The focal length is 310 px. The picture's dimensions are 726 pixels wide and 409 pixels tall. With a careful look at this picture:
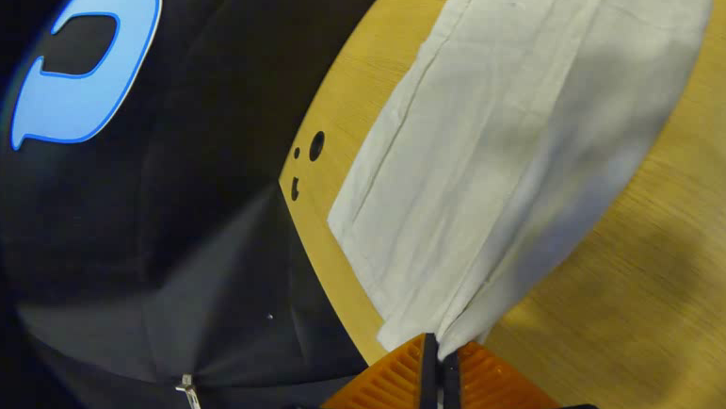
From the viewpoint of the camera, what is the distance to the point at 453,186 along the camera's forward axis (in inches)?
8.55

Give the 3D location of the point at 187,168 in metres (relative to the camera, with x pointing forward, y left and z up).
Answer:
(0.558, 0.378, 0.082)

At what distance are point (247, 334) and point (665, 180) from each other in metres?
0.772

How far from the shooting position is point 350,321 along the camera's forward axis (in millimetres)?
338

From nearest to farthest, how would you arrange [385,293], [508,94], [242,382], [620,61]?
[620,61] → [508,94] → [385,293] → [242,382]

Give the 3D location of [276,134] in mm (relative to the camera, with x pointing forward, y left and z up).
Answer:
(655, 204, 176)

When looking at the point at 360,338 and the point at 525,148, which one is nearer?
the point at 525,148

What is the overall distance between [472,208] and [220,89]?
21.53 inches

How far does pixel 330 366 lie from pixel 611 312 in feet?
2.299

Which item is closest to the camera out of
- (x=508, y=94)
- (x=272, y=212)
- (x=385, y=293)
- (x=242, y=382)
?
(x=508, y=94)

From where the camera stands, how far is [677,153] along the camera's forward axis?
0.082 m

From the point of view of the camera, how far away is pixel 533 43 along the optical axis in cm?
16.2

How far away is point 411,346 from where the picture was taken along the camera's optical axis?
0.118 m

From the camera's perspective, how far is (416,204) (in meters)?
0.254

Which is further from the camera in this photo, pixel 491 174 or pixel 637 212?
pixel 491 174

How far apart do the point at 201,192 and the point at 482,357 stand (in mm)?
664

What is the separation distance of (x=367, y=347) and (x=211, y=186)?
1.722 ft

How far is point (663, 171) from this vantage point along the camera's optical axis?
8.9cm

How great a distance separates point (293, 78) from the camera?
583mm

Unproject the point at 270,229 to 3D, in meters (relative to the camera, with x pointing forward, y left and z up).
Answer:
(0.749, 0.240, -0.070)

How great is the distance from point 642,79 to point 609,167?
0.062 m

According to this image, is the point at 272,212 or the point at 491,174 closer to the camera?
the point at 491,174

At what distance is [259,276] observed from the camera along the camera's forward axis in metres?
0.698
